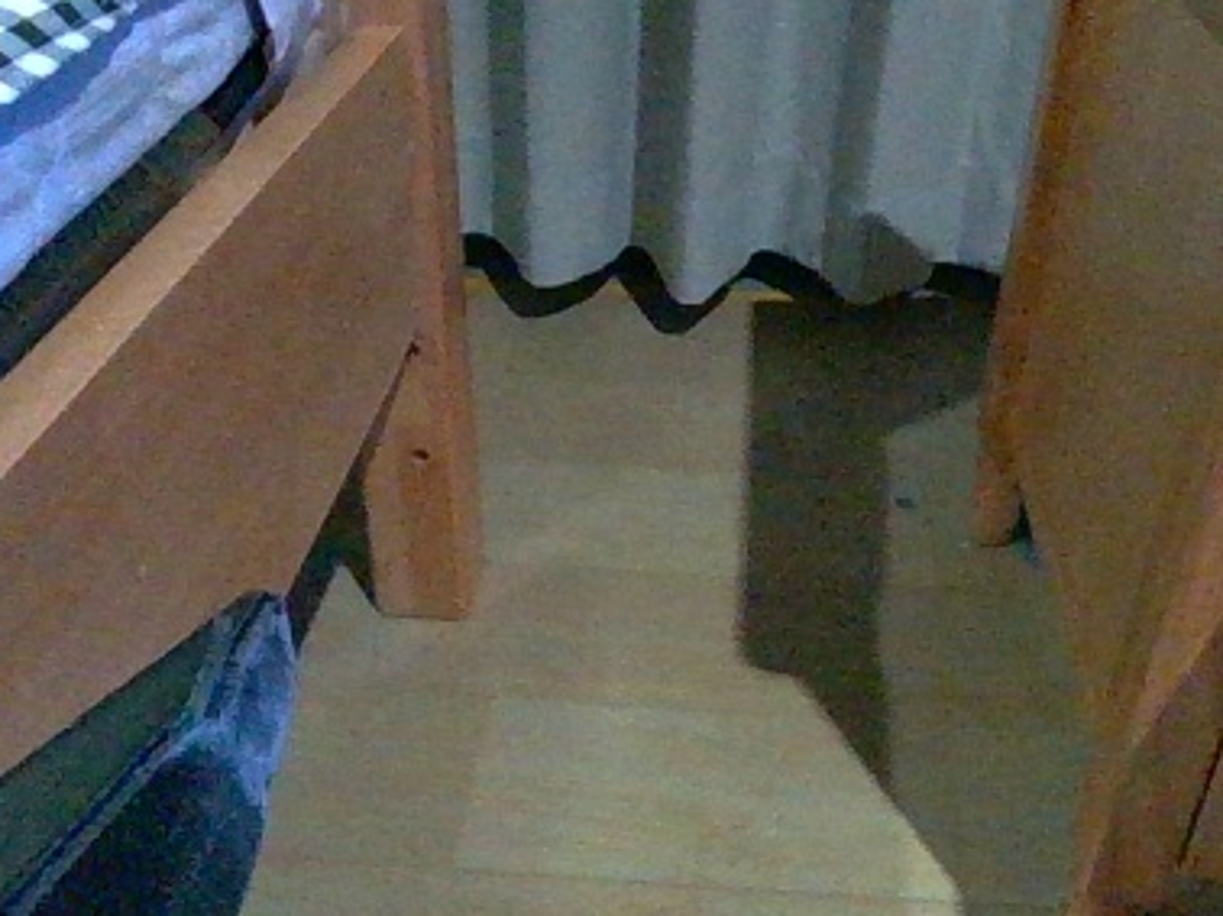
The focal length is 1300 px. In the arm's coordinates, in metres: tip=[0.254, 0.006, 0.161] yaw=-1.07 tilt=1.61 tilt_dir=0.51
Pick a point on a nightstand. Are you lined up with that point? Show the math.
Nightstand: pixel (1205, 231)
Where the gripper would land if lowered straight down: below the image
Offset right in the image ≈ 0.186 m
Offset up in the image ≈ 0.368 m
Image right, in the arm's axes = (cos(yaw), sin(yaw)) = (cos(-1.07), sin(-1.07)) = (0.480, -0.877)
Image up, in the arm's axes = (-sin(yaw), cos(yaw)) = (0.877, 0.480)
Move = offset right × image right + offset up × image up = 0.186 × (0.480, -0.877) + 0.368 × (0.877, 0.480) = (0.412, 0.014) m
Target = tip + move = (0.254, 0.006) + (0.412, 0.014) = (0.666, 0.020) m
Length of the move = √(0.412² + 0.014²) = 0.412 m
Lined up (within 0.02 m)? 0.412 ≥ 0.02, so no
